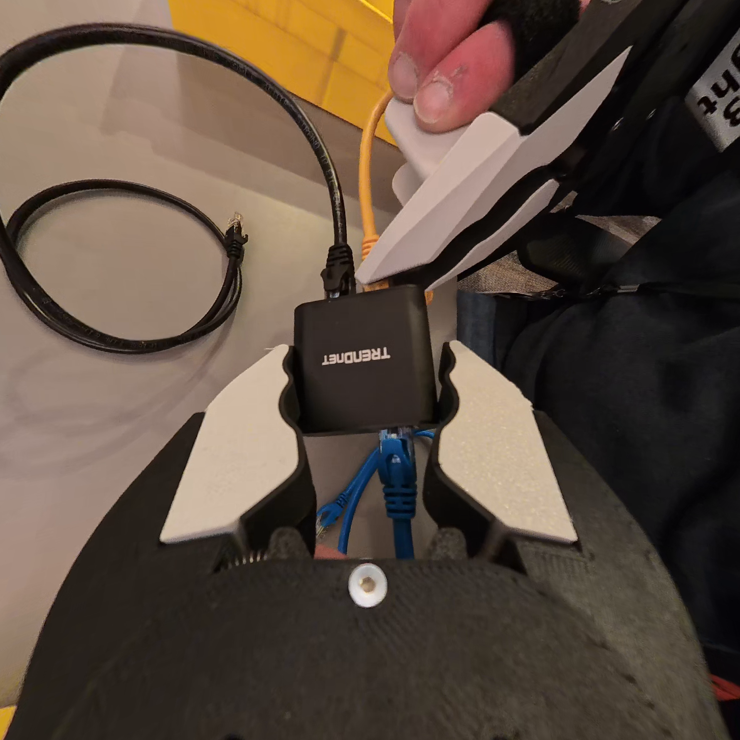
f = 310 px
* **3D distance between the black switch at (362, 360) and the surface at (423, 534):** 9.5 inches.
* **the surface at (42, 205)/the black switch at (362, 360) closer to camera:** The black switch at (362, 360).
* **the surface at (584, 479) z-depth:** 2.7 inches.
